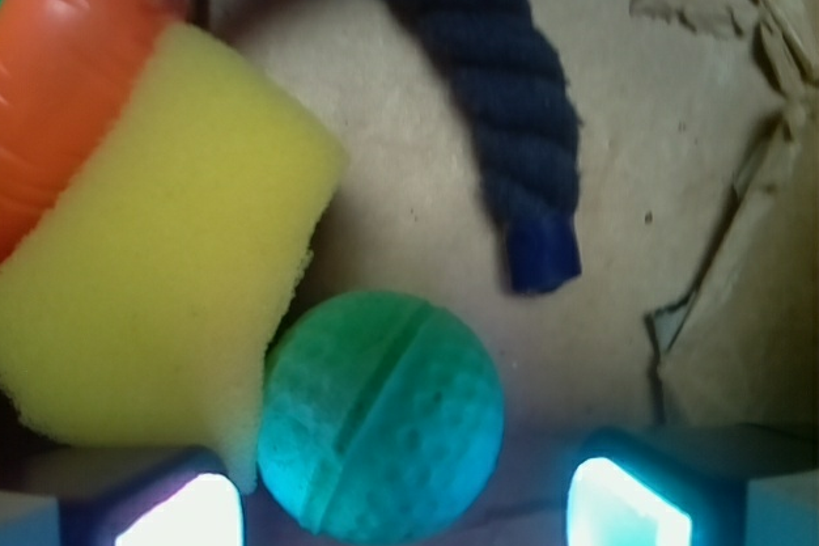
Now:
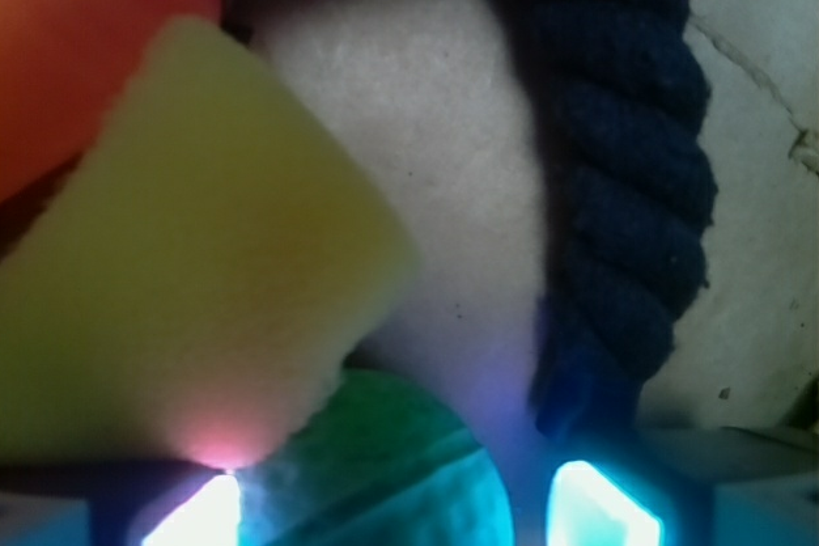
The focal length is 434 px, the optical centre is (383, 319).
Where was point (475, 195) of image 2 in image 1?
[397, 124]
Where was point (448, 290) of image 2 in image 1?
[400, 199]
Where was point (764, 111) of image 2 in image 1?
out of view
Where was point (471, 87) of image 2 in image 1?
[369, 49]
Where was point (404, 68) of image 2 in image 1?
[319, 52]
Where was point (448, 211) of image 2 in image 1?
[382, 141]
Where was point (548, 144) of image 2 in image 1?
[438, 70]
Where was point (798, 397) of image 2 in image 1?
[719, 203]
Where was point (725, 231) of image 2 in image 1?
[598, 89]
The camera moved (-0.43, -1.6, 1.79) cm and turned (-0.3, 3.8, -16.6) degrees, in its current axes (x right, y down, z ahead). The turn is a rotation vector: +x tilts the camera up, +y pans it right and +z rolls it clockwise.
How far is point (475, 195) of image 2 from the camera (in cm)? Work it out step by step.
Same point in image 1: (397, 124)
Lens distortion: small
Corrected for the turn = (397, 124) rotated by (0.3, -3.8, 16.6) degrees = (424, 130)
Shift in y = 130 - 195 = -65 px
Pixels from centre = 130 - 319 = -189 px
Depth = (focal length * move down - pixels from centre * move ahead) / shift = (434 * (-1.6) - (-189) * 1.79) / (-65) = (-694.4 - (-338.31)) / (-65) = -356.09 / (-65) = 5.5 cm
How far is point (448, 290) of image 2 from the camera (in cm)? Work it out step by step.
Same point in image 1: (400, 199)
Lens distortion: small
Corrected for the turn = (400, 199) rotated by (0.3, -3.8, 16.6) degrees = (405, 203)
Shift in y = 203 - 290 = -87 px
Pixels from centre = 203 - 319 = -116 px
Depth = (focal length * move down - pixels from centre * move ahead) / shift = (434 * (-1.6) - (-116) * 1.79) / (-87) = (-694.4 - (-207.64)) / (-87) = -486.76 / (-87) = 5.6 cm
